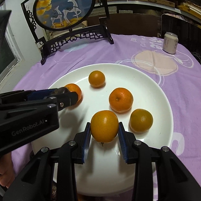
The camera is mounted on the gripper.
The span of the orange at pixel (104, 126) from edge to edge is 3.2 centimeters.
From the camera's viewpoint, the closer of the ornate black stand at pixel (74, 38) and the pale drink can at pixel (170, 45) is the pale drink can.
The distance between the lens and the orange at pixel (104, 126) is 9.9 centimeters.
